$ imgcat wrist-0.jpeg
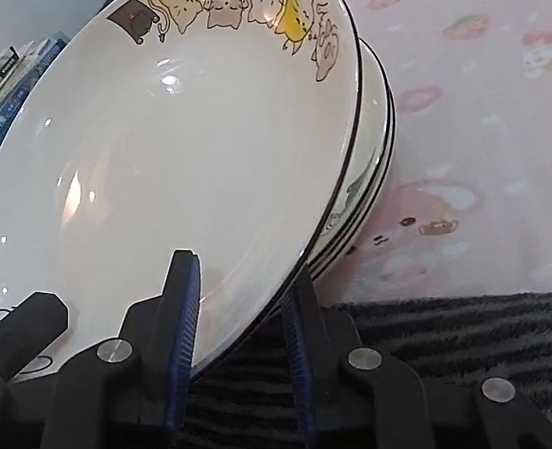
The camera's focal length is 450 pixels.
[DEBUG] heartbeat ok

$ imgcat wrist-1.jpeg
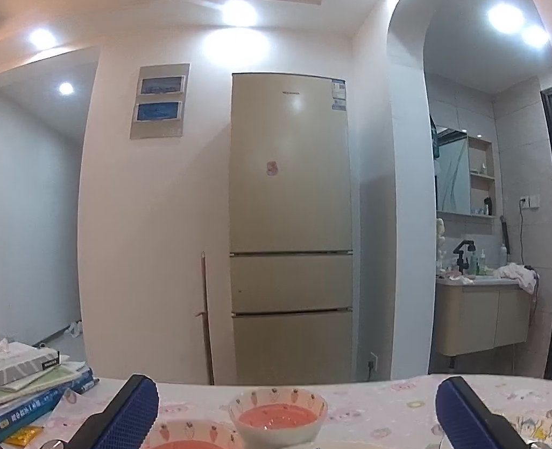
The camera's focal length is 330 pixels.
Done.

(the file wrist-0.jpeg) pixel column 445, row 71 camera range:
9 inches
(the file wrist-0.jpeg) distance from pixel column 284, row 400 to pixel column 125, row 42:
7 inches
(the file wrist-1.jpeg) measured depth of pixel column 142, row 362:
64 inches
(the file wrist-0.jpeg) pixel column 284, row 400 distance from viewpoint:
6 inches
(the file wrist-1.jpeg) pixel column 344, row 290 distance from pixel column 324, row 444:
42 inches
